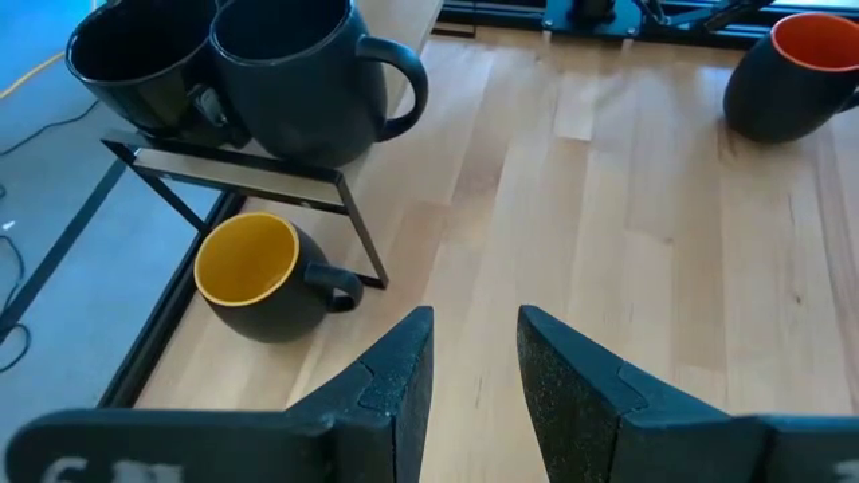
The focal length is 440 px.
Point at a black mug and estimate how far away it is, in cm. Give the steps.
Pixel: (285, 93)
Endpoints: (224, 83), (427, 83)
Apparent span = 427 - 224 = 203 px
Physical span ~ 12.2 cm
Distance = focal length * physical span / apparent span = 440 * 12.2 / 203 = 26.4 cm
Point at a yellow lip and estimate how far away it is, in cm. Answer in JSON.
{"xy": [246, 260], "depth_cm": 39.1}
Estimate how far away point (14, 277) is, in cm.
146.1
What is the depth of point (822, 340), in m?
0.383
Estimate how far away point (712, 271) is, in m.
0.424
